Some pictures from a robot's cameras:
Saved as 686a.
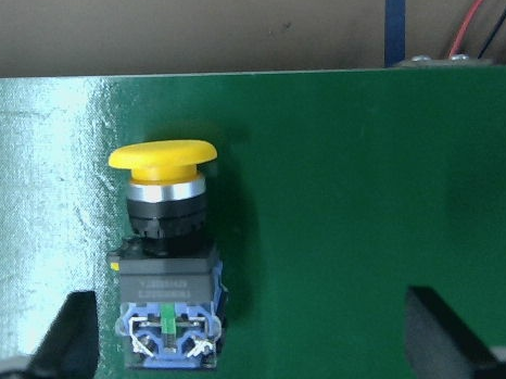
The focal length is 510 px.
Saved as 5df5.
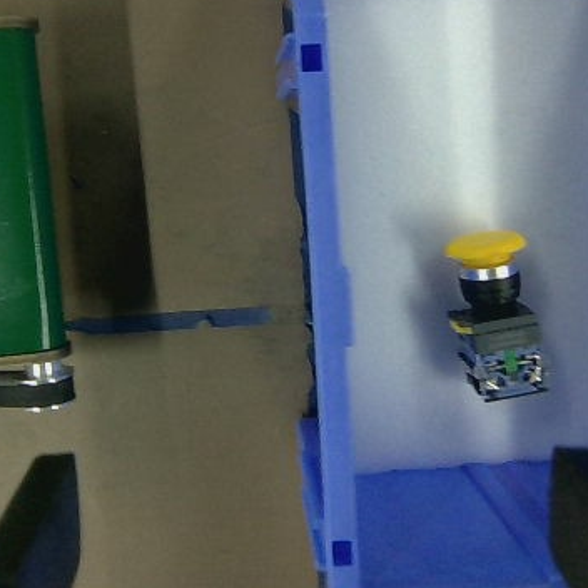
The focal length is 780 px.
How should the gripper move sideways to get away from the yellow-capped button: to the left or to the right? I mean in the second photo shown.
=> Left.
